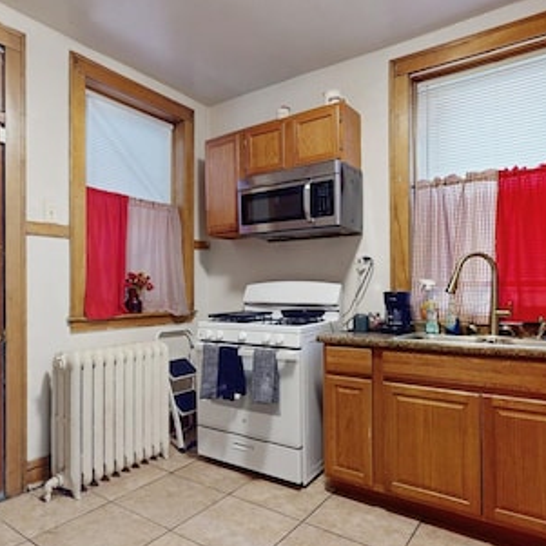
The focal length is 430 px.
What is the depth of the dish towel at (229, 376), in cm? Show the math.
Endpoints: (232, 346), (230, 401)
Physical span ≈ 32.9 cm
Span in the image = √((232 - 230)² + (401 - 346)²) = 55 px
Distance = focal length · physical span / span in the image = 430 · 32.9 / 55 = 257.2 cm
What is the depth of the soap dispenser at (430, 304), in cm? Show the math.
Endpoints: (427, 279), (431, 335)
Physical span ≈ 32.4 cm
Span in the image = √((431 - 427)² + (335 - 279)²) = 56 px
Distance = focal length · physical span / span in the image = 430 · 32.4 / 56 = 248.8 cm
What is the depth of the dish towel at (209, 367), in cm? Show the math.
Endpoints: (210, 343), (207, 399)
Physical span ≈ 34.6 cm
Span in the image = √((210 - 207)² + (399 - 343)²) = 56 px
Distance = focal length · physical span / span in the image = 430 · 34.6 / 56 = 265.7 cm
